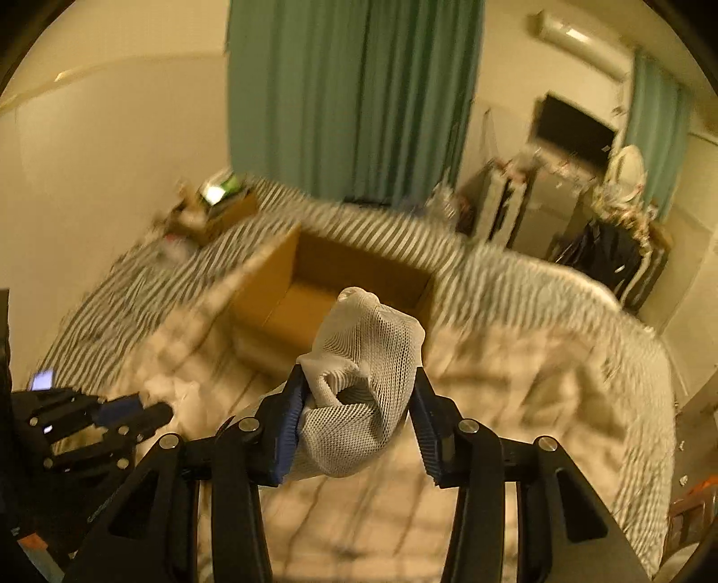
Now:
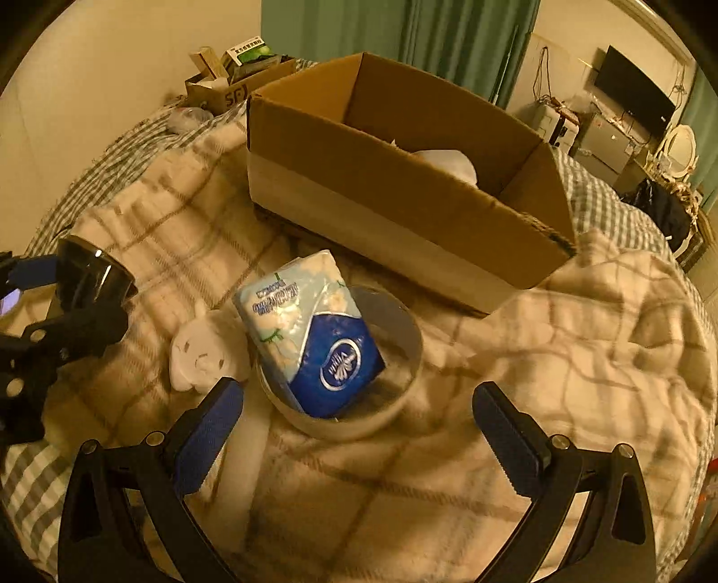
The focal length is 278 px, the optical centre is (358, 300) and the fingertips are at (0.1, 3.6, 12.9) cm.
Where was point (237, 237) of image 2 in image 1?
[233, 374]
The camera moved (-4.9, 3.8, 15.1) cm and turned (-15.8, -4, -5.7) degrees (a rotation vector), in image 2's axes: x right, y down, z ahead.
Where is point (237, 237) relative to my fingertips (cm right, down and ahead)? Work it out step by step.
In image 1: (233, 374)
Lens distortion: too large to triangulate
Estimated depth ≈ 20.4 cm
Right of the camera ≈ -9.7 cm
Down from the camera ≈ -5.1 cm
From the fingertips = (right, down, depth) - fingertips = (-9.7, -5.1, 20.4) - (0.1, 3.6, 12.9) = (-9.8, -8.7, 7.5) cm
If I closed now, would that point be between the fingertips? no
